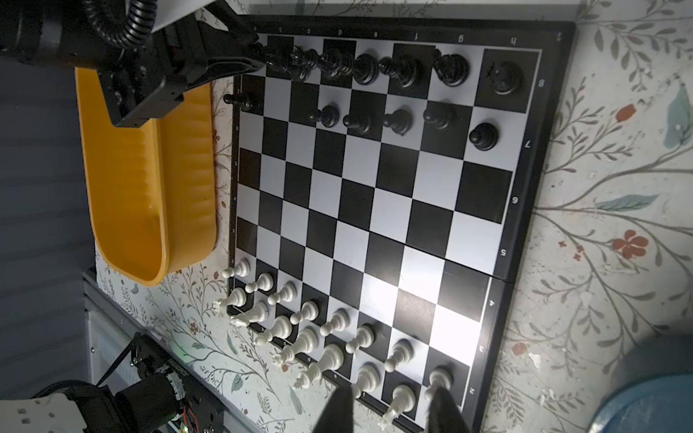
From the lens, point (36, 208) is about 24.8 inches away.
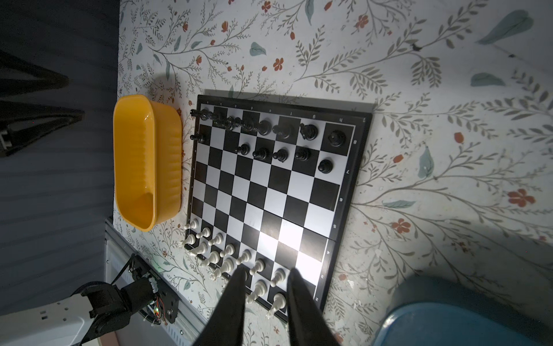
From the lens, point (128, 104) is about 15.9 inches away.
